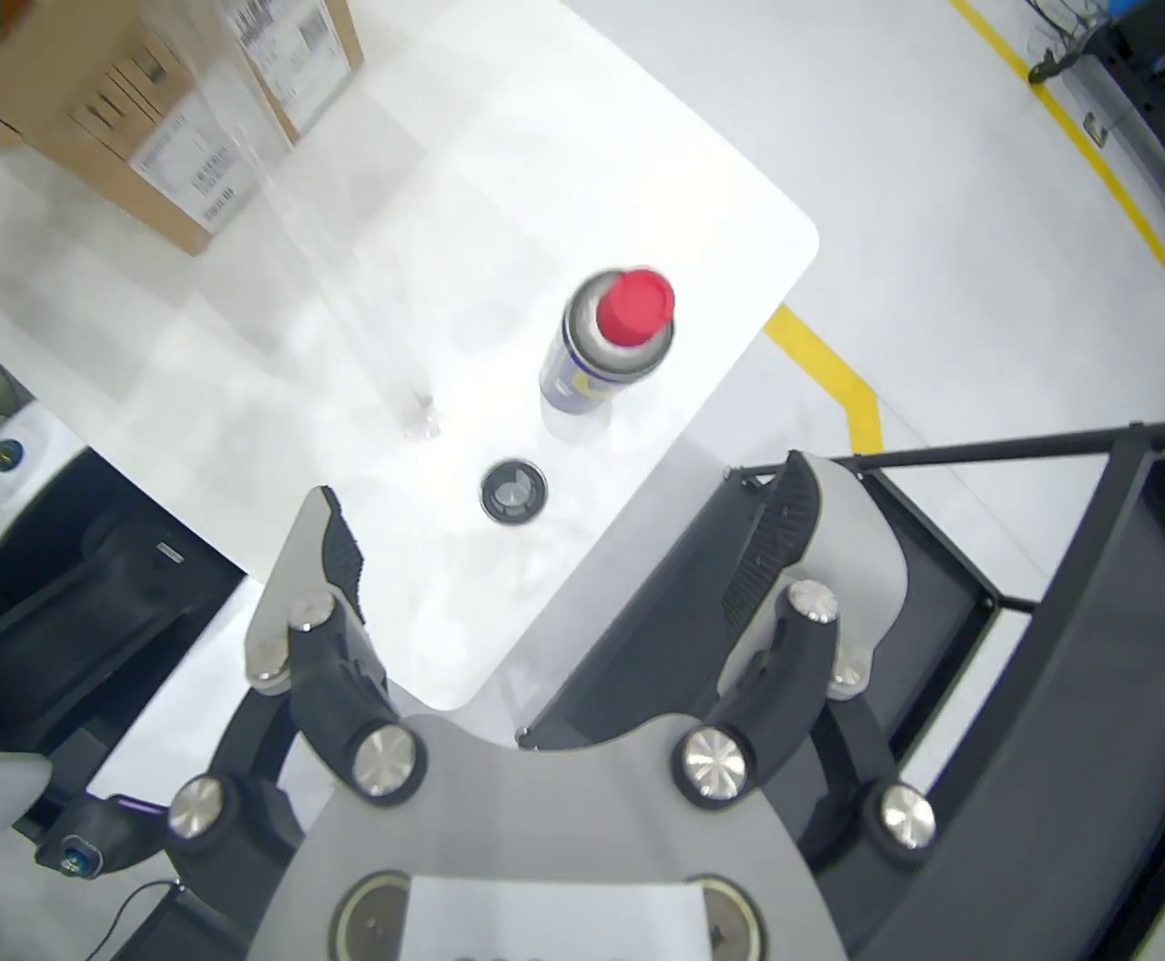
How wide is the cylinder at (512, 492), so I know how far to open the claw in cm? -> 5.5
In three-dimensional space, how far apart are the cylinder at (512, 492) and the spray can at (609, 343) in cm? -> 18.2
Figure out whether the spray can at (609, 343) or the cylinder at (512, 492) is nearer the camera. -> spray can
